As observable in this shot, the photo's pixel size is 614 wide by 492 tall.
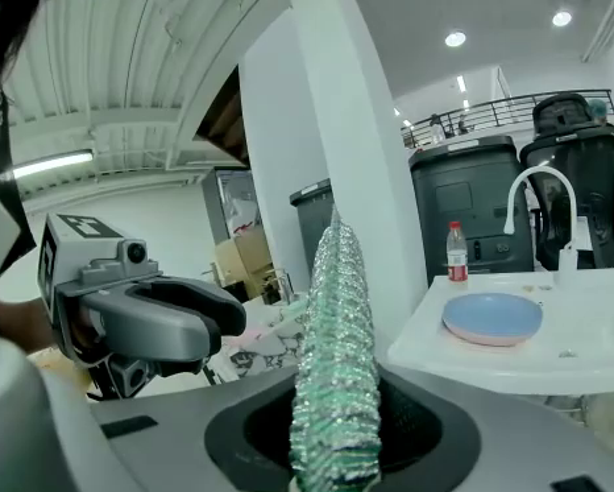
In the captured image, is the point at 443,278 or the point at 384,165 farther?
the point at 443,278

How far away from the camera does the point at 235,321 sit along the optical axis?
13.7cm

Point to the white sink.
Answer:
(605, 322)

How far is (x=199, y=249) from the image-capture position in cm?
346.2

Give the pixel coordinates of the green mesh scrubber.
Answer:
(334, 348)

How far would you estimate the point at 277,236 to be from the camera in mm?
1413

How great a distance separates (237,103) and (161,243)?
2444 millimetres

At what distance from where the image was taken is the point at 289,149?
4.753 ft

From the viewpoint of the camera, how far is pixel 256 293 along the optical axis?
1.407m

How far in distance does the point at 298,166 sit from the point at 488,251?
4.348 feet

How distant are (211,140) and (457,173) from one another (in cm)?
304.5

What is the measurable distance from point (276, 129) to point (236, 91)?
1153mm

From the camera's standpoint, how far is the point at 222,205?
83.02 inches

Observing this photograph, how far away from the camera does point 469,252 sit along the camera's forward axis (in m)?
0.712

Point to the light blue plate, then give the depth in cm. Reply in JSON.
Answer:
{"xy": [493, 317], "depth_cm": 35.9}

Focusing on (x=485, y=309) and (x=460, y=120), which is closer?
(x=485, y=309)

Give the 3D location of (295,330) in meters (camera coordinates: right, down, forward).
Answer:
(-0.042, 0.273, 0.618)

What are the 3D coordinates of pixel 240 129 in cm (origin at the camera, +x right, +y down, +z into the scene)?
(-93.5, -156.7, 254.0)

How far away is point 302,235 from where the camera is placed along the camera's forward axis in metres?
1.311

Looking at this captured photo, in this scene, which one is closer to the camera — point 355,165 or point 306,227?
point 355,165
